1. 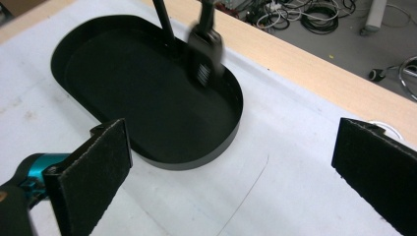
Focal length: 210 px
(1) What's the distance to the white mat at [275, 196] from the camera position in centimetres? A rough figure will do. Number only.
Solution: 22
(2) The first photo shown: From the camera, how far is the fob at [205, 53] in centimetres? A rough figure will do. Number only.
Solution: 21
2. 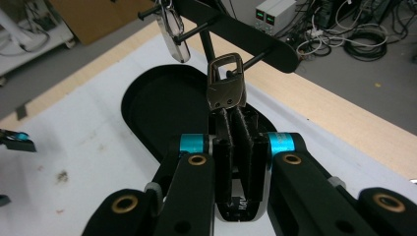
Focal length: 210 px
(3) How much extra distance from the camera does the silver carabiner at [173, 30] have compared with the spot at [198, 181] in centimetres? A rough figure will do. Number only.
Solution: 18
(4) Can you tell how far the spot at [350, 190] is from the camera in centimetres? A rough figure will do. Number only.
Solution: 26
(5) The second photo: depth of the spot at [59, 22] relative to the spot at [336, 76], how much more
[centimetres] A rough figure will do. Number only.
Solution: 56
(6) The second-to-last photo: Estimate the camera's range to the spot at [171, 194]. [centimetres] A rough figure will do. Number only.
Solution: 23
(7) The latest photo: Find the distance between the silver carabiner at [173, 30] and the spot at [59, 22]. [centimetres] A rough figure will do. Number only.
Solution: 200
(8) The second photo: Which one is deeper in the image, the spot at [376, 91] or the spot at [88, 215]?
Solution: spot at [376, 91]
